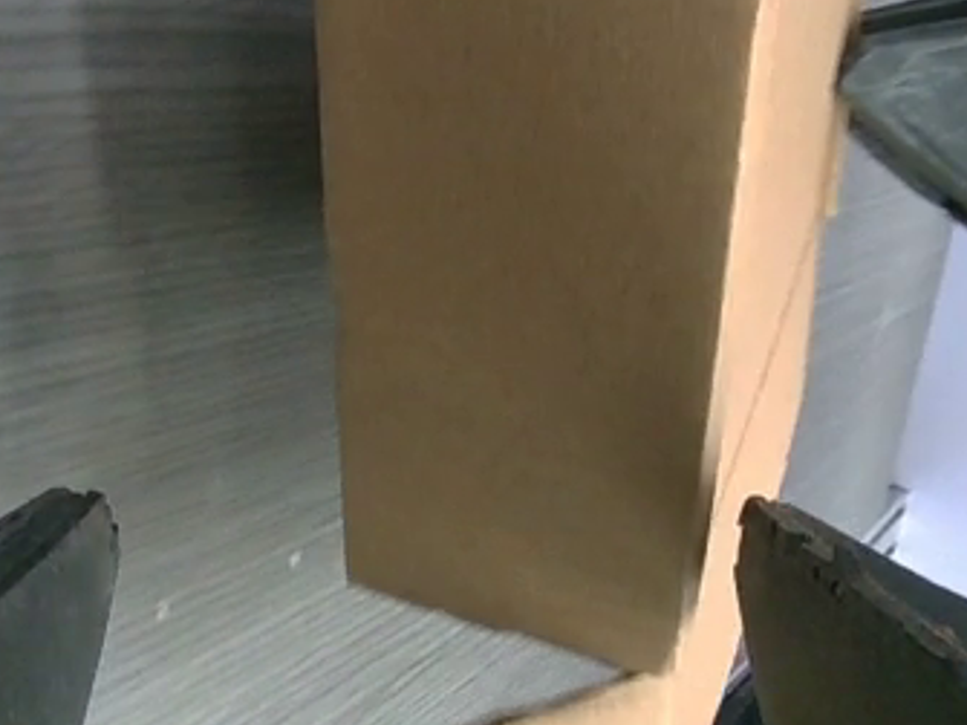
how far ahead of the gripper tips is the box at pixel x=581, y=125 along its axis
The box: 0.020 metres.
Sideways move to line up with the box, please.
I'd say 0.018 metres to the right.
